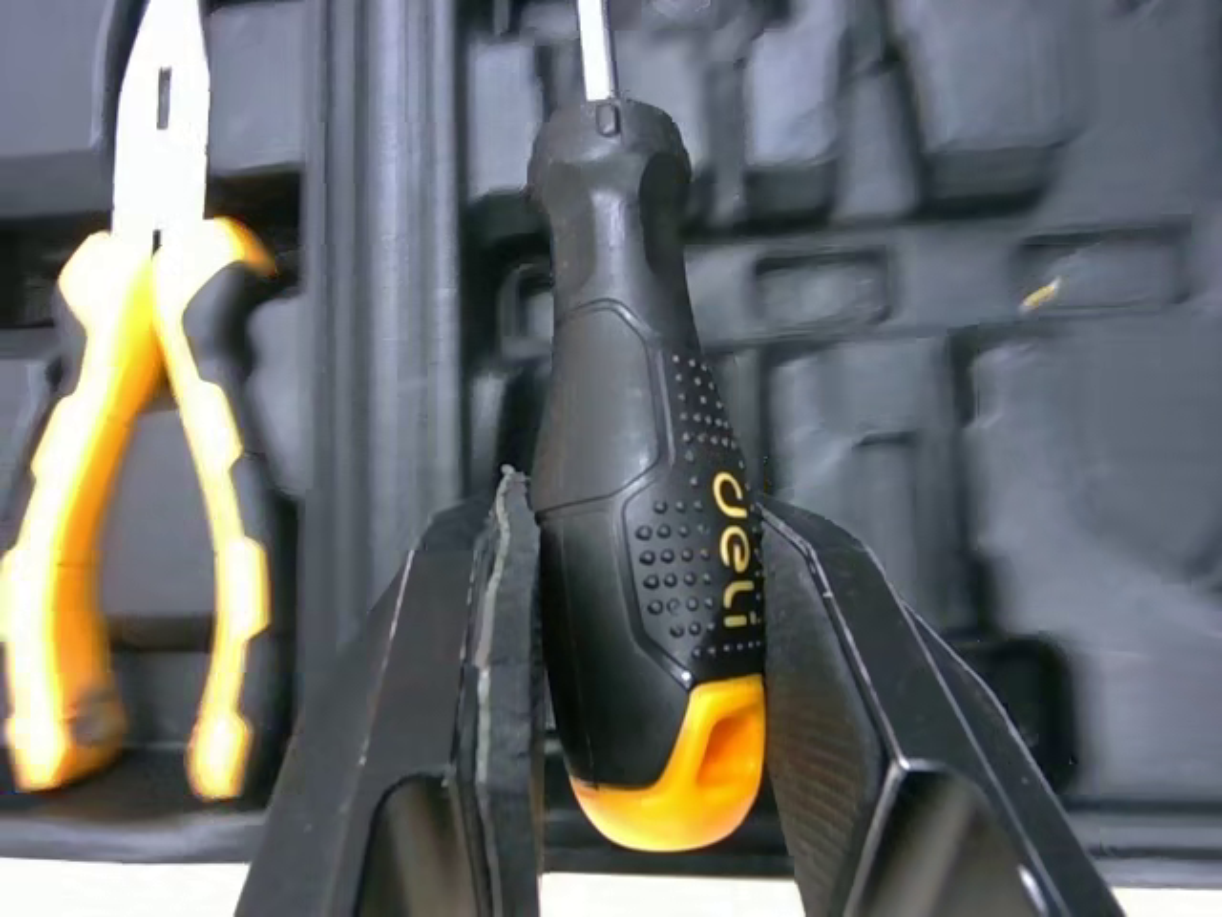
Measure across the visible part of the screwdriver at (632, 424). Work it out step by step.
True size ~ 2.2 cm
Opposite edges: (541, 431), (726, 418)
Apparent size = sqrt((726 - 541)**2 + (431 - 418)**2) = 185 px
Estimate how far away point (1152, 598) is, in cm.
10.8
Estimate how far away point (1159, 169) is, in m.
0.118
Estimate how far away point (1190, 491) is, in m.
0.111
